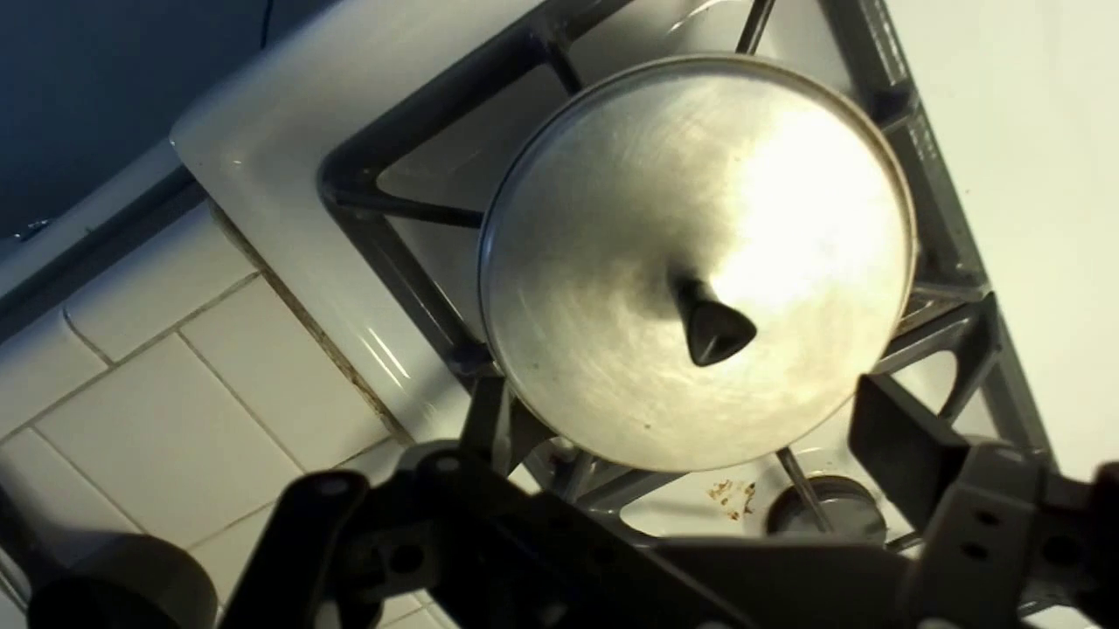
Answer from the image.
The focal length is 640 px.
Which of the stove located at 347,149 or the dark handle located at 720,330 would a wiper moving upward from the image's bottom border reach sooner?
The dark handle.
Shooting from very close at one fixed distance, which of the lid located at 697,254 or the dark handle located at 720,330 would need fewer photos stitched together to cover all of it?
The dark handle.
Claim one: the lid located at 697,254 sits left of the stove located at 347,149. Claim two: the lid located at 697,254 sits right of the stove located at 347,149. Which claim is false, the first claim or the second claim?
The first claim.
Is it a mistake to think the dark handle located at 720,330 is smaller in real life than the lid located at 697,254?
No.
Suppose someone stood far beyond both objects, looking straight back toward the camera. Which would be farther from them, the dark handle located at 720,330 or the stove located at 347,149?
The dark handle.
Does reaching the dark handle located at 720,330 with the camera take a longer move than reaching the stove located at 347,149?
No.
